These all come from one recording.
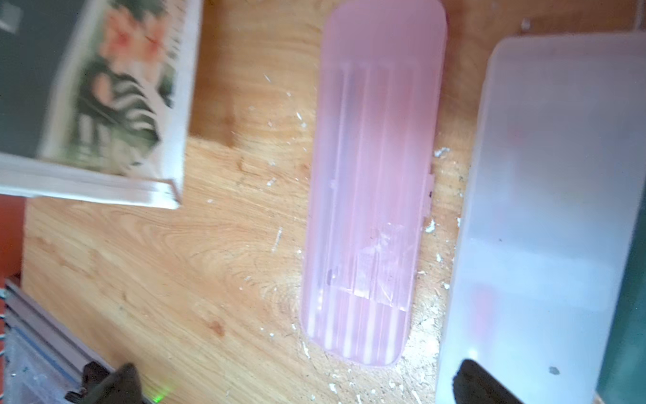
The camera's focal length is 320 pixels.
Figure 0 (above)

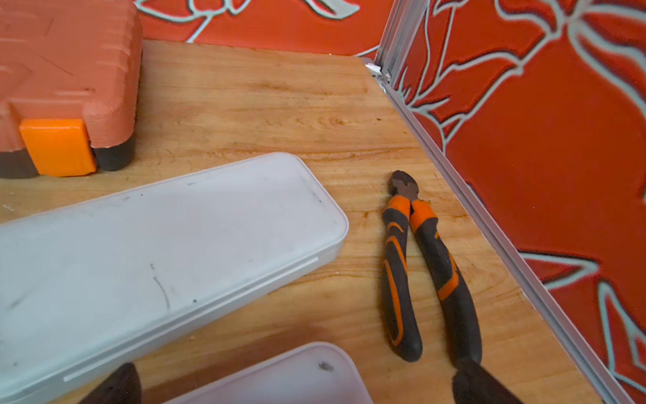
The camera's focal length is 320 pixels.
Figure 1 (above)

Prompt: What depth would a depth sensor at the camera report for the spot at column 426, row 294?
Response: approximately 234 mm

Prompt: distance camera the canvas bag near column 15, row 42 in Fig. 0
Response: approximately 138 mm

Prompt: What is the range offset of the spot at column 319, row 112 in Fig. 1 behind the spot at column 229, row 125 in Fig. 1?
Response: approximately 60 mm

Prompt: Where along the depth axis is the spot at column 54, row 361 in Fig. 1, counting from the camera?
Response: approximately 128 mm

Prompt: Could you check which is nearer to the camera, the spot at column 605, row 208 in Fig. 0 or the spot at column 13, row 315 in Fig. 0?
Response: the spot at column 605, row 208 in Fig. 0

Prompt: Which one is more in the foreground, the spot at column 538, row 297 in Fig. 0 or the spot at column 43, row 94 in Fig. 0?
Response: the spot at column 43, row 94 in Fig. 0

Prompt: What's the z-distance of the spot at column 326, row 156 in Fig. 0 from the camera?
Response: approximately 229 mm

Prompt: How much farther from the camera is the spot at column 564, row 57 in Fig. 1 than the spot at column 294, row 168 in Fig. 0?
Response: 43 mm

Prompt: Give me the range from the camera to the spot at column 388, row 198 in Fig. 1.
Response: approximately 295 mm

